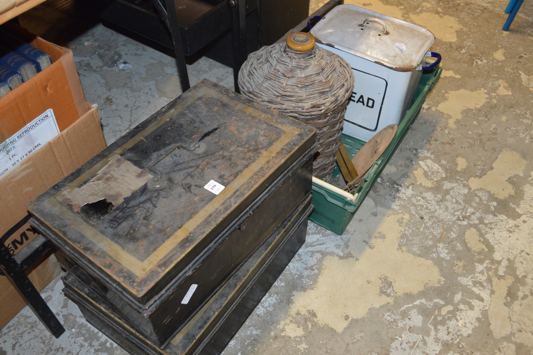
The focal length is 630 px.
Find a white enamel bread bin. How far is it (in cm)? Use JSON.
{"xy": [376, 63], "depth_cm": 156.7}
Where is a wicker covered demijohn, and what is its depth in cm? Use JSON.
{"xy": [303, 89], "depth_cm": 140.6}
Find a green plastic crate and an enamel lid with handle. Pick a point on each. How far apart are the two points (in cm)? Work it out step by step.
Green plastic crate: pixel (339, 204), depth: about 151.8 cm
Enamel lid with handle: pixel (374, 36), depth: about 159.9 cm
Offset across the image: about 43.2 cm
Depth offset = 159.9 - 151.8 = 8.1 cm
Distance = sqrt(offset across the image^2 + depth offset^2) = sqrt(43.2^2 + 8.1^2) = 44.0 cm
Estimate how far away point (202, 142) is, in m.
1.288
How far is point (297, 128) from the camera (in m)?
1.321
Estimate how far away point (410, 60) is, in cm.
155.6
